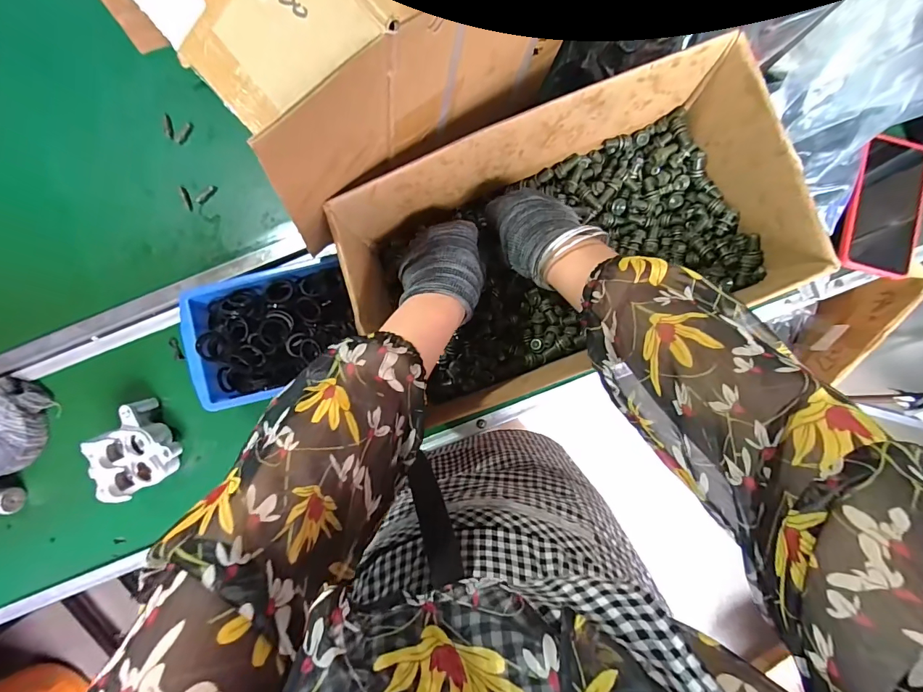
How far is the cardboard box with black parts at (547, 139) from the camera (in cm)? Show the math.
Edges: (356, 319), (795, 148)
Actual size ~ 46.4 cm
Size in the image = sqrt((795 - 356)**2 + (319 - 148)**2) = 471 px
Focal length ~ 410 px
Depth = focal length * actual size / size in the image = 410 * 46.4 / 471 = 40.4 cm
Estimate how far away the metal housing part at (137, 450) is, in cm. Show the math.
Edges: (88, 473), (171, 430)
Actual size ~ 11.0 cm
Size in the image = sqrt((171 - 88)**2 + (473 - 430)**2) = 93 px
Depth = focal length * actual size / size in the image = 410 * 11.0 / 93 = 48.5 cm
